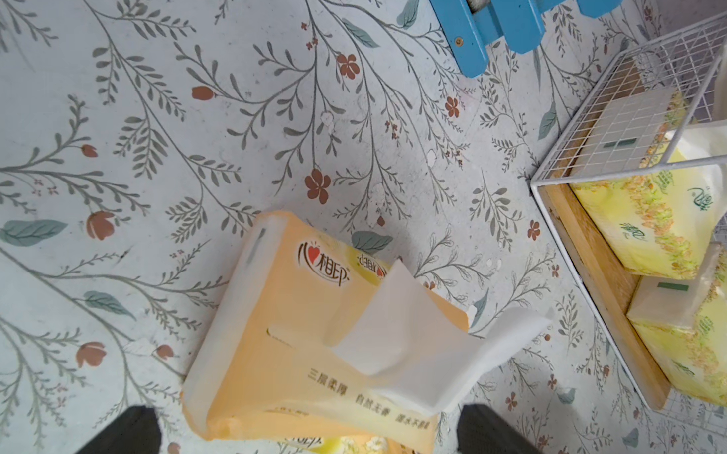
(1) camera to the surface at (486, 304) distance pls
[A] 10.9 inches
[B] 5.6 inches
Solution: A
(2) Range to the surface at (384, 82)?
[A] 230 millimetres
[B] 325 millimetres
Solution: A
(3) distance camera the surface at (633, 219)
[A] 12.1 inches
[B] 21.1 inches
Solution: A
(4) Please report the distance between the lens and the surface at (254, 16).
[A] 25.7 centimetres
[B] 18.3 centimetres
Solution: B
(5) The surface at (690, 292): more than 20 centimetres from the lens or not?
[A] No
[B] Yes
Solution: B
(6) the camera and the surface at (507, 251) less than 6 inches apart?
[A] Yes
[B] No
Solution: B
